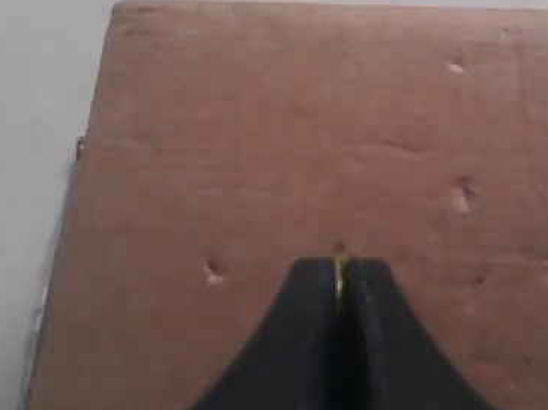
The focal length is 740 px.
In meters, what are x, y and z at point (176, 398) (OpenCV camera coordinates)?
(-0.021, 0.041, 0.170)

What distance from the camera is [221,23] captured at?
19.3 centimetres

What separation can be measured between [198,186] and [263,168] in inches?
0.64

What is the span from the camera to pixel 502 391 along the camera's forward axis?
0.158 m

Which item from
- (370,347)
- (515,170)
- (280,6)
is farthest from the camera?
(280,6)

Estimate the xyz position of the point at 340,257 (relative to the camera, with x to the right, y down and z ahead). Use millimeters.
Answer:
(15, 12, 171)

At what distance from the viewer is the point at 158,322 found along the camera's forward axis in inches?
6.89

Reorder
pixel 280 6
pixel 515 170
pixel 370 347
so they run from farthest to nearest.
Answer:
pixel 280 6 → pixel 515 170 → pixel 370 347

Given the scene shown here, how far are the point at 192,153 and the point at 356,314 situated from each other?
0.095 m

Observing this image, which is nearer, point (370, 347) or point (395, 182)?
point (370, 347)

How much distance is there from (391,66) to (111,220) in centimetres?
7.8

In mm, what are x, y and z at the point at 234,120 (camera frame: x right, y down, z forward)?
(-10, -21, 184)

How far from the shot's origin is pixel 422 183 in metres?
0.172

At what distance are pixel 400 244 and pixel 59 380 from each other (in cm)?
8.1

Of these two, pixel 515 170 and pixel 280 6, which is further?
pixel 280 6

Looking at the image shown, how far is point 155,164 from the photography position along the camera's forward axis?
18.5 cm

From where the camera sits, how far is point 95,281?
18.0cm

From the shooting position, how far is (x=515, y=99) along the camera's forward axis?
0.570 feet

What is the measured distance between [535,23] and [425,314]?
0.078m

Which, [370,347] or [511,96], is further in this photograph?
[511,96]

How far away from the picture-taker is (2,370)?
11.38 inches

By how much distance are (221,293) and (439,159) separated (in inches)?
2.33

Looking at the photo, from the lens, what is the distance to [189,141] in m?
0.185
